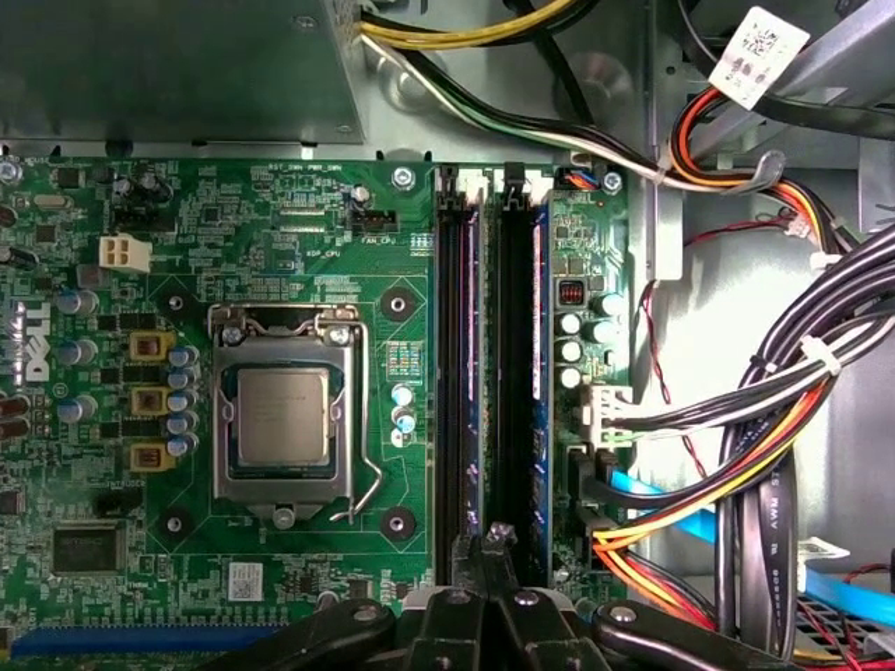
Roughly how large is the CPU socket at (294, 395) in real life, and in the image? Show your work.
Real size ≈ 7.2 cm
Edge pixels: (291, 303), (298, 517)
Size in pixels = √((298 - 291)² + (517 - 303)²) = 214 px
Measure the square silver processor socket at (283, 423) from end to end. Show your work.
Real size ≈ 3.2 cm
Edge pixels: (283, 369), (283, 467)
Size in pixels = 467 - 369 = 98 px
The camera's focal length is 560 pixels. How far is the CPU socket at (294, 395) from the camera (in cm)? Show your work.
Depth = focal length × real size / size in pixels = 560 × 7.2 / 214 = 18.8 cm
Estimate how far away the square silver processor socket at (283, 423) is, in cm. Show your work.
Depth = focal length × real size / size in pixels = 560 × 3.2 / 98 = 18.3 cm
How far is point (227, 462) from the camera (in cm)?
18.1
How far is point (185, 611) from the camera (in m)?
0.186
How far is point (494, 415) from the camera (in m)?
0.187
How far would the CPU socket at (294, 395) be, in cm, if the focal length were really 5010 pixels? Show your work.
Depth = focal length × real size / size in pixels = 5010 × 7.2 / 214 = 168.6 cm
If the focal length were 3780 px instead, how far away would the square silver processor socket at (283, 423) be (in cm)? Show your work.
Depth = focal length × real size / size in pixels = 3780 × 3.2 / 98 = 123.4 cm
